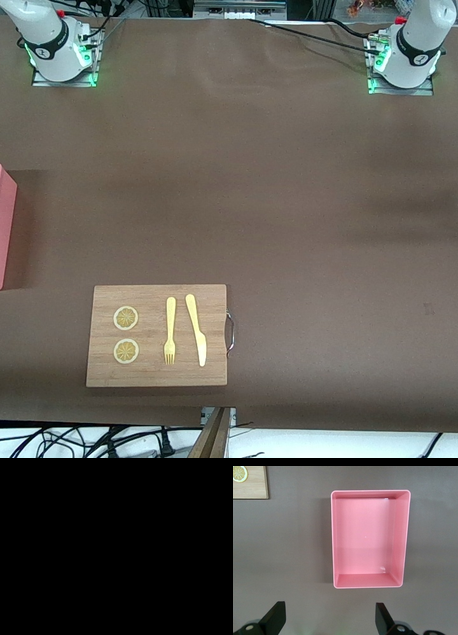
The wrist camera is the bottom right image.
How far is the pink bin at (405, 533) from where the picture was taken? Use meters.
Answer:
0.494 m
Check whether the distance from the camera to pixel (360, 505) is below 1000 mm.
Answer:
yes
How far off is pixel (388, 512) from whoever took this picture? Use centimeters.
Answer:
57.0 cm
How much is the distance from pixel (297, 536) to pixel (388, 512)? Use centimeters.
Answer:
35.5 cm
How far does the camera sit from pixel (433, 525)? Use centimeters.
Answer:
58.6 cm
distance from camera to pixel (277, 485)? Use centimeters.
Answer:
53.5 cm
